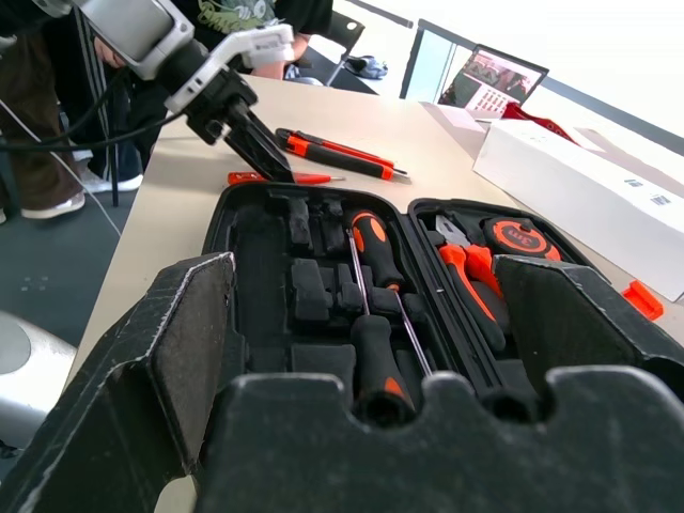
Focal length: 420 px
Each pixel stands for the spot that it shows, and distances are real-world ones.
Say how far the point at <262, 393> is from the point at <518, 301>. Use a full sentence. The vector from the point at <262, 393> to the point at <518, 301> has a length of 6.5 cm.
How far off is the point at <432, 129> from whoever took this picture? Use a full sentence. The range from the camera to the point at <432, 129> is 64.2 cm.
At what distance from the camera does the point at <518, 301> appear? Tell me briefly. The camera depth at the point at <518, 301> is 9.2 cm.
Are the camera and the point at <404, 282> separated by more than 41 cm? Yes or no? No.
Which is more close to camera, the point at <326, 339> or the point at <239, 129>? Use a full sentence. The nearer to the camera, of the point at <326, 339> and the point at <239, 129>, is the point at <326, 339>.
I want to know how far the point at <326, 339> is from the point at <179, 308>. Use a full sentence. The segment joining the point at <326, 339> and the point at <179, 308> has a length of 18.2 cm.
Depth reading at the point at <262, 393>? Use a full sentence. The camera sees the point at <262, 393> at a depth of 4.8 cm.
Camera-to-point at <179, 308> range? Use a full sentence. As far as I can tell, the point at <179, 308> is 6.7 cm from the camera.
